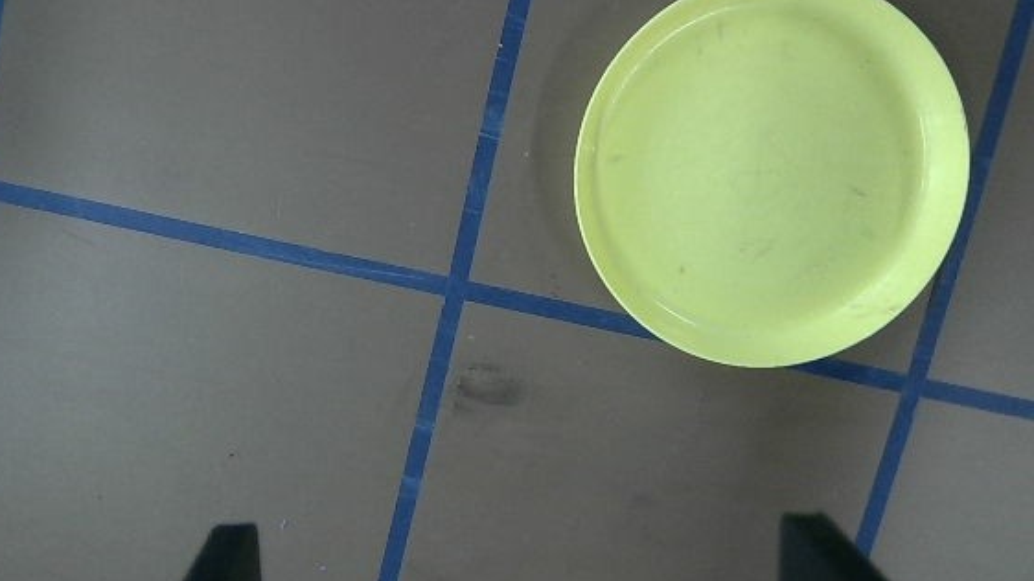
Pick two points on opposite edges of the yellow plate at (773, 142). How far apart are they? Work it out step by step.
True span ≈ 18.4 cm
Edges: (574, 169), (966, 169)
Apparent span = 966 − 574 = 392 px
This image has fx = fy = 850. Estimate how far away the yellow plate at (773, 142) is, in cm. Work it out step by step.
Depth = focal length × true span / apparent span = 850 × 18.4 / 392 = 39.9 cm
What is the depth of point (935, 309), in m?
0.423
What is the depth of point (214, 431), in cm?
43.0
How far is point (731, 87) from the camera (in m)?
0.402
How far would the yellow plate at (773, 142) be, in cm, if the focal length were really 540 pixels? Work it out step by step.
Depth = focal length × true span / apparent span = 540 × 18.4 / 392 = 25.3 cm
